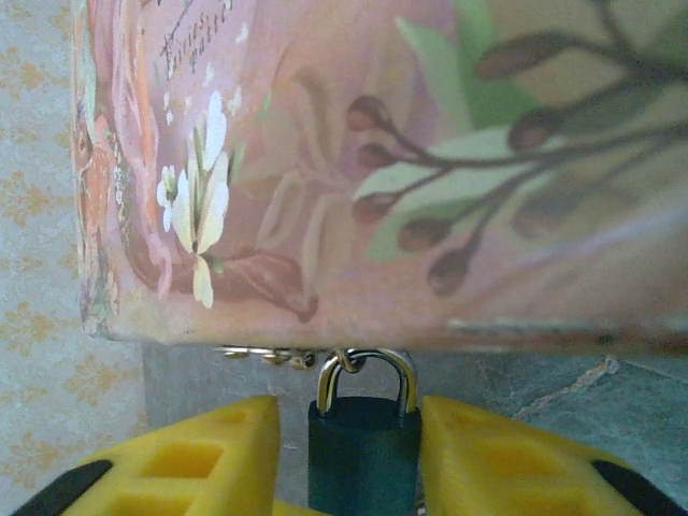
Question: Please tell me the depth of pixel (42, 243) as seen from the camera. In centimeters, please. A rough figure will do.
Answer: That's 47 centimeters.

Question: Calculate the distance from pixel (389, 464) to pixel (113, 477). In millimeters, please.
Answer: Straight line: 53 millimeters.

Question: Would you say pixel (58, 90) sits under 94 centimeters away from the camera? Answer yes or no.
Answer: yes

